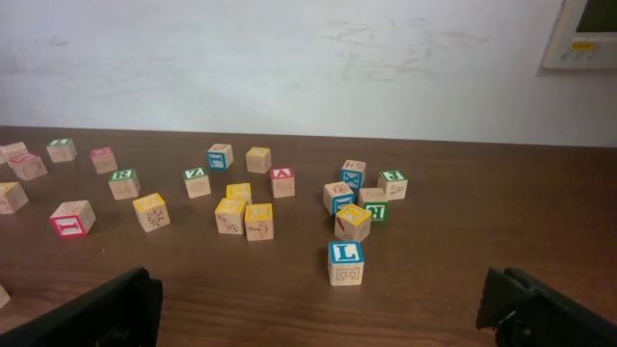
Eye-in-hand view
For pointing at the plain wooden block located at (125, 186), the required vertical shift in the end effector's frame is down.
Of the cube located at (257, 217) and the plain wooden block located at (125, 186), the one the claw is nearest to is the cube.
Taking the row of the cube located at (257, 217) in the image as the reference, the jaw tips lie below it.
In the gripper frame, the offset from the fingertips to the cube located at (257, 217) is 5.6 cm to the left, 12.2 cm down and 23.0 cm forward.
